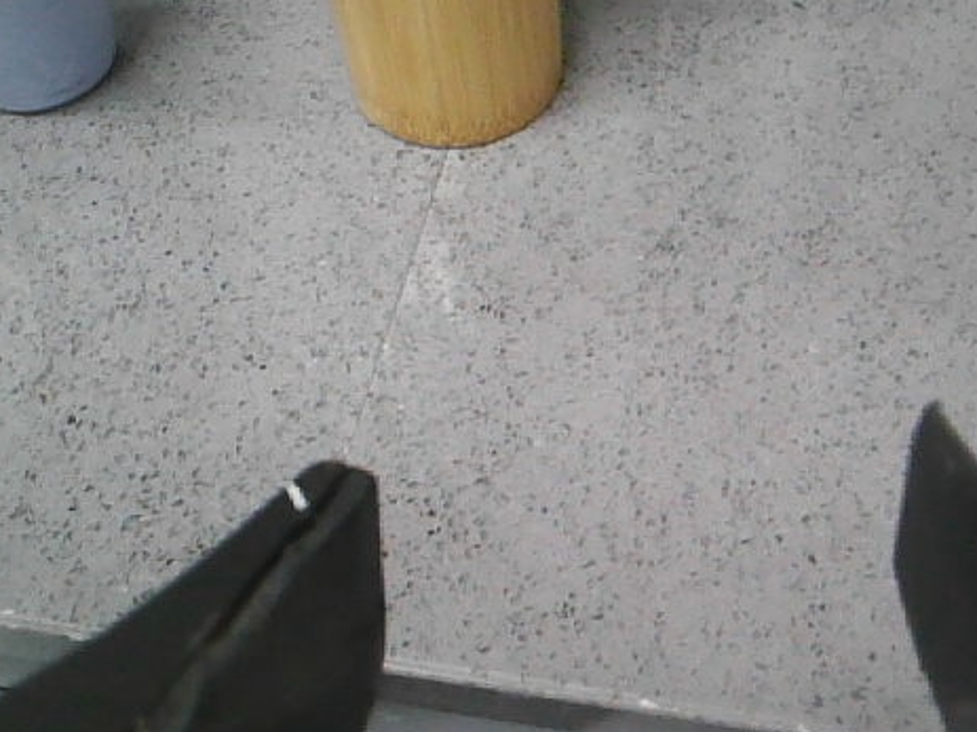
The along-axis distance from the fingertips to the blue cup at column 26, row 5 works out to 255 mm.
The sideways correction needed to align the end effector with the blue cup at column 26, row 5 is 200 mm left.
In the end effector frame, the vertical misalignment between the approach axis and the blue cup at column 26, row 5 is 23 mm up.
